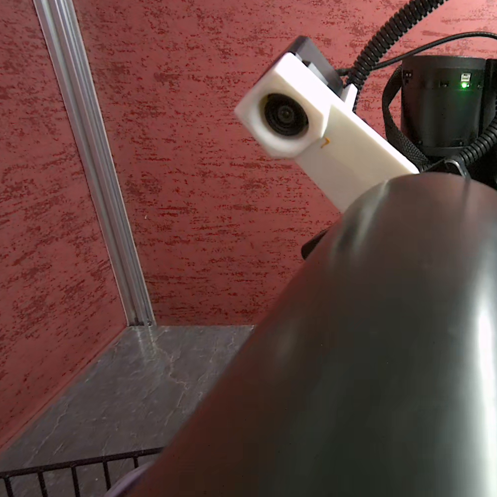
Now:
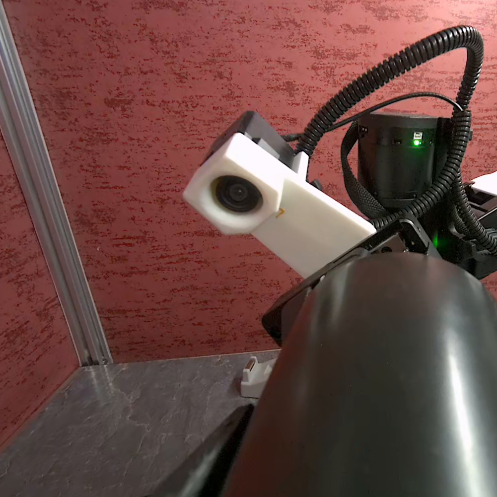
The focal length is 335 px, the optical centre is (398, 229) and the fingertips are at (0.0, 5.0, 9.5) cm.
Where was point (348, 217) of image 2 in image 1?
[390, 154]
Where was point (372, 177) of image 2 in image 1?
[415, 126]
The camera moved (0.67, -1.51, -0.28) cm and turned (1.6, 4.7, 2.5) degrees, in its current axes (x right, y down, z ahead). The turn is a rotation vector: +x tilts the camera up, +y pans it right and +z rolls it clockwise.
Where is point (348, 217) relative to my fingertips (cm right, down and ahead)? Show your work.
In image 1: (390, 154)
Lens distortion: small, but non-square pixels can throw off triangulation
Depth ≈ 17.8 cm
Right of the camera = (x - centre x) * depth / focal length = (348 - 398) * 17.8 / 335 = -2.7 cm
Down from the camera = (y - centre y) * depth / focal length = (217 - 229) * 17.8 / 335 = -0.6 cm
From the fingertips = (right, down, depth) - fingertips = (-2.7, -0.6, 17.8) - (0.0, 5.0, 9.5) = (-2.7, -5.6, 8.3) cm
Between the fingers? no
